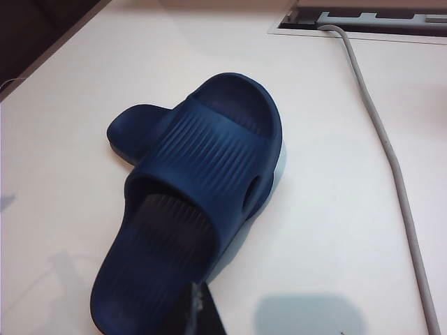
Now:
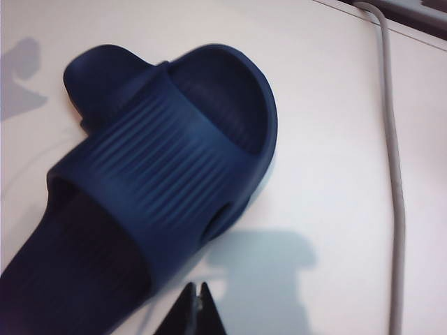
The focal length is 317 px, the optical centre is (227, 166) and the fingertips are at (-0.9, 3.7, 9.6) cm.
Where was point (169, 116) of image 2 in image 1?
[202, 122]
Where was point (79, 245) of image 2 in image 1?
[154, 236]
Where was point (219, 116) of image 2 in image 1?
[236, 118]
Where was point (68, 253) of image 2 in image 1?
[147, 245]
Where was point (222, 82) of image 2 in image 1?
[232, 96]
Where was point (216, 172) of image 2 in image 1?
[243, 153]
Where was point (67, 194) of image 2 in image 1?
[138, 200]
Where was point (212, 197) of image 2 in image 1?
[244, 172]
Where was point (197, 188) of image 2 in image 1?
[232, 165]
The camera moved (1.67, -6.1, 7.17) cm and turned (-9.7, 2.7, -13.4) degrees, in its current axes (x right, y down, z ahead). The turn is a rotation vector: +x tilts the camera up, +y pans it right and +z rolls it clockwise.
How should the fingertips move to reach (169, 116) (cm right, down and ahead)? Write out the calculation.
Same point in image 1: (202, 122)
Lens distortion: small
Corrected for the turn = (202, 122) rotated by (9.7, -2.7, 13.4) degrees = (204, 59)
Disparity in y = 59 - 116 = -57 px
Pixels from centre = 59 - 166 = -107 px
Depth = (focal length · move down - pixels from centre · move ahead) / disparity = (317 · (-6.1) - (-107) · 7.17) / (-57) = (-1933.7 - (-767.19)) / (-57) = -1166.51 / (-57) = 20.5 cm
Right of the camera = (x - centre x) · depth / focal length = (169 - 227) · 20.5 / 317 = -3.8 cm
Down from the camera = (y - centre y) · depth / focal length = (116 - 166) · 20.5 / 317 = -3.2 cm
From the fingertips = (right, down, depth) - fingertips = (-3.8, -3.2, 20.5) - (-0.9, 3.7, 9.6) = (-2.9, -6.9, 10.9) cm
Between the fingers? no
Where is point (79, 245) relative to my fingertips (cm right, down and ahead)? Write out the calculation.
Same point in image 1: (154, 236)
Lens distortion: small
Corrected for the turn = (154, 236) rotated by (9.7, -2.7, 13.4) degrees = (132, 162)
Disparity in y = 162 - 245 = -83 px
Pixels from centre = 162 - 166 = -4 px
Depth = (focal length · move down - pixels from centre · move ahead) / disparity = (317 · (-6.1) - (-4) · 7.17) / (-83) = (-1933.7 - (-28.68)) / (-83) = -1905.02 / (-83) = 23.0 cm
Right of the camera = (x - centre x) · depth / focal length = (79 - 227) · 23.0 / 317 = -10.7 cm
Down from the camera = (y - centre y) · depth / focal length = (245 - 166) · 23.0 / 317 = 5.7 cm
From the fingertips = (right, down, depth) - fingertips = (-10.7, 5.7, 23.0) - (-0.9, 3.7, 9.6) = (-9.8, 2.0, 13.4) cm
Between the fingers? no
